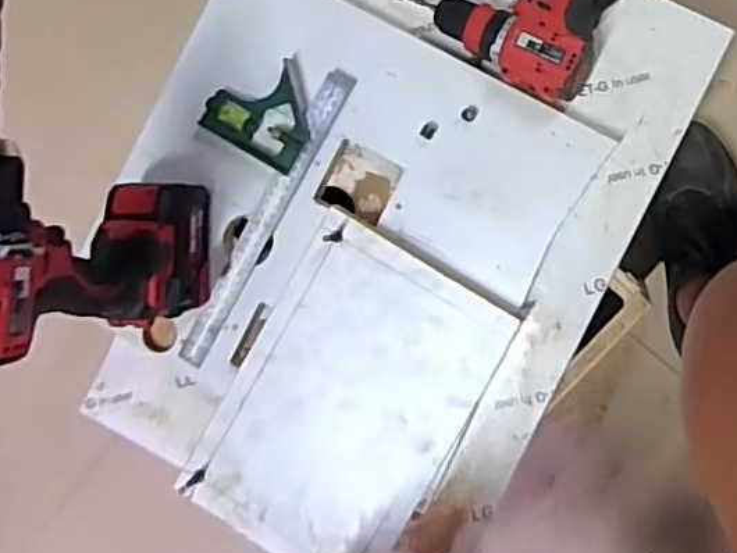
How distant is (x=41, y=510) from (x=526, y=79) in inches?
38.22

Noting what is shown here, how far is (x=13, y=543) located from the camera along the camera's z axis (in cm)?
126.6

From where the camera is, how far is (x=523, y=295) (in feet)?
2.301

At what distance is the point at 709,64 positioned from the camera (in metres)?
0.639

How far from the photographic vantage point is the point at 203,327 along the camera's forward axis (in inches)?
30.79

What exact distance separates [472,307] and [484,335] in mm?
26

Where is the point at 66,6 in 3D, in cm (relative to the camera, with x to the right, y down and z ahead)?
(-49.4, -46.9, 141.7)

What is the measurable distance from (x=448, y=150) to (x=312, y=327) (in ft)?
0.651

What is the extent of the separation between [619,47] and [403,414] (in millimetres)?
381

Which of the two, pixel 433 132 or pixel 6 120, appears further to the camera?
pixel 6 120

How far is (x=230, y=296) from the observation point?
77.4 centimetres

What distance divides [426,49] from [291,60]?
12.4 centimetres

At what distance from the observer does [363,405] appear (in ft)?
2.393

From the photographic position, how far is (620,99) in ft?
2.191

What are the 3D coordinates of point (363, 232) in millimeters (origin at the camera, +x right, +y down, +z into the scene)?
(2, -42, 708)

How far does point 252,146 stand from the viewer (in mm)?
748

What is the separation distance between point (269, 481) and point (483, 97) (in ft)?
1.280

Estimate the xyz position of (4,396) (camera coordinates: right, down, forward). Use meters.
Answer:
(-0.486, 0.154, 1.272)

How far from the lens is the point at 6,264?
55.9cm
